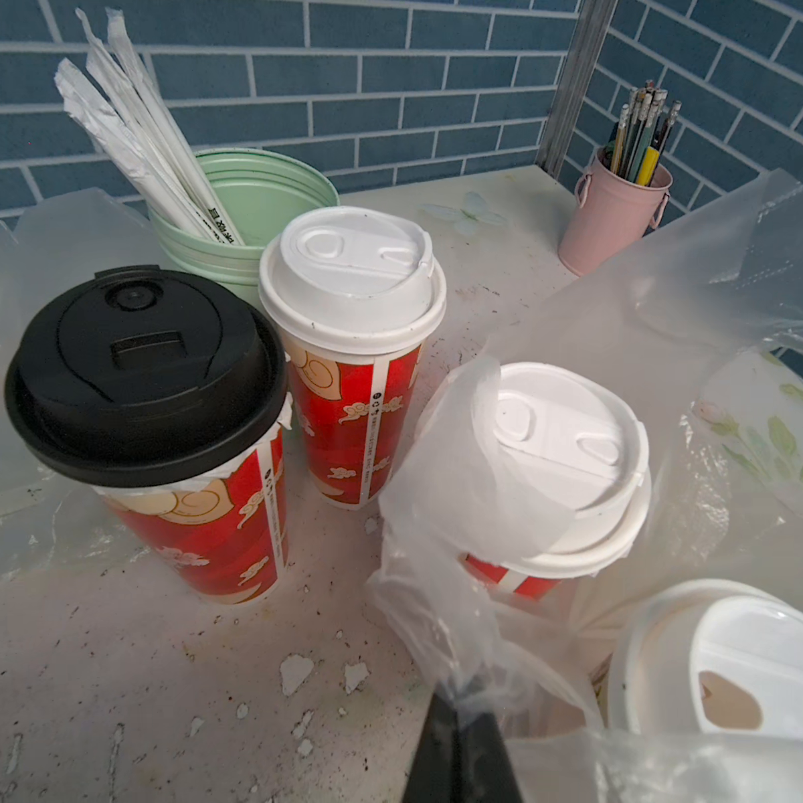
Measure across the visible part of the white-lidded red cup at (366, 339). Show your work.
Real size ≈ 13.1 cm
Edge pixels: (329, 208), (397, 444)
Apparent size = √((397 - 329)² + (444 - 208)²) = 246 px
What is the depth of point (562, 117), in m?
0.72
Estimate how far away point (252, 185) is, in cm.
28.8
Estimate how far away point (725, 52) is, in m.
0.55
